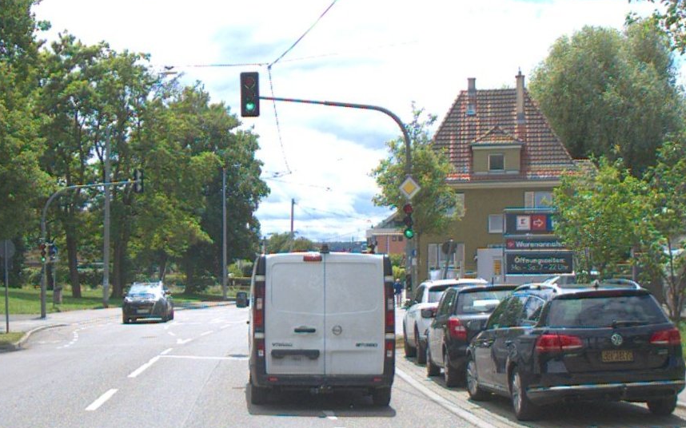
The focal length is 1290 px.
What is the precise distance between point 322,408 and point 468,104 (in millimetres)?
64089

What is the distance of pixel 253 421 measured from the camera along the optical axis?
14717 millimetres

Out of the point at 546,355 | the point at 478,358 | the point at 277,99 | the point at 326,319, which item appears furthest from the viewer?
the point at 277,99

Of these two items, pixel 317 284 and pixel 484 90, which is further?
pixel 484 90

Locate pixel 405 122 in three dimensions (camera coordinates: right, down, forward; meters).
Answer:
(1.64, -2.31, 34.70)

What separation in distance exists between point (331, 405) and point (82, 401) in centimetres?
328

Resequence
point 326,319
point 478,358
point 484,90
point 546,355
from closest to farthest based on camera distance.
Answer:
point 546,355 < point 326,319 < point 478,358 < point 484,90

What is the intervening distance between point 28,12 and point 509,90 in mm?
39708

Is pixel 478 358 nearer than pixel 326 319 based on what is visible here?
No

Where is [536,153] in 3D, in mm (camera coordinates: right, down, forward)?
(11062, -3269, 76280)

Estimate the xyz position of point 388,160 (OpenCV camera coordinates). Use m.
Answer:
(1.18, -1.34, 34.54)

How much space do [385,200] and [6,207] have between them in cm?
1050

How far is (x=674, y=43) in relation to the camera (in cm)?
954

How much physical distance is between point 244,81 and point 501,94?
49498 millimetres

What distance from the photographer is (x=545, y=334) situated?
14.3 meters

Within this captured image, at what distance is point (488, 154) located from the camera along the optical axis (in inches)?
2968

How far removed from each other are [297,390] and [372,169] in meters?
18.7

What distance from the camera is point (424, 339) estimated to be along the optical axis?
995 inches

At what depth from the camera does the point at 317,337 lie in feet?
52.9

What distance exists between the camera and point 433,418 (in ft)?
50.5

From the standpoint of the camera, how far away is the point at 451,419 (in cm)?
1543

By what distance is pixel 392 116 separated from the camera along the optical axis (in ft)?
105

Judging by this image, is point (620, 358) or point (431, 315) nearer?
point (620, 358)
